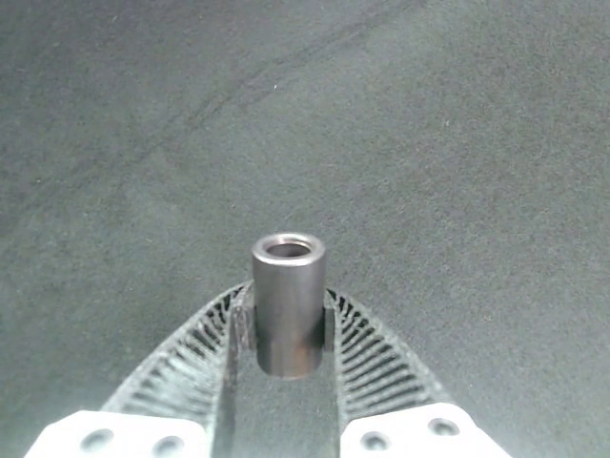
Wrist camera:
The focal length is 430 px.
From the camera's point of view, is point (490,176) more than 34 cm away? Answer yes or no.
no
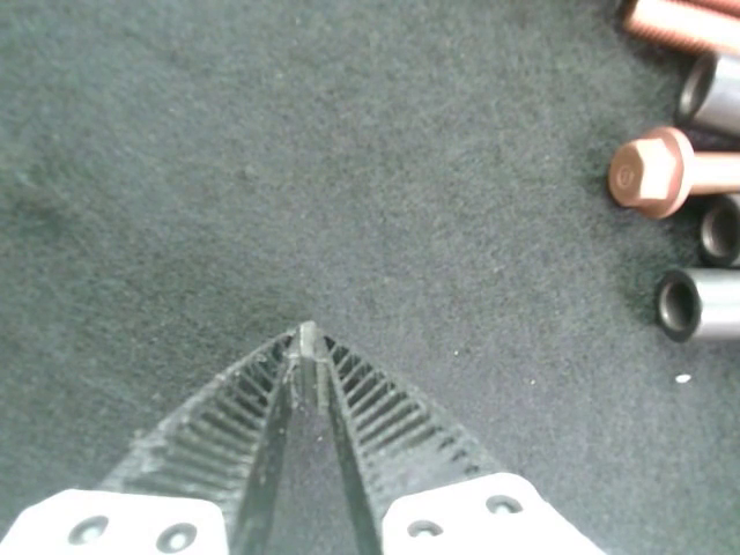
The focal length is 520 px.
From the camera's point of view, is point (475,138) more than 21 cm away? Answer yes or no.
no
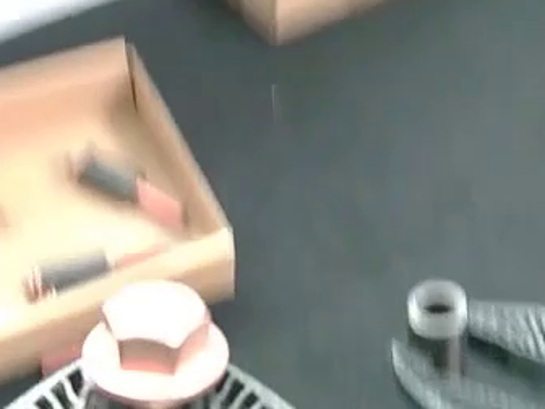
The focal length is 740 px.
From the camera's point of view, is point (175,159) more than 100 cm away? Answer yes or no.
no
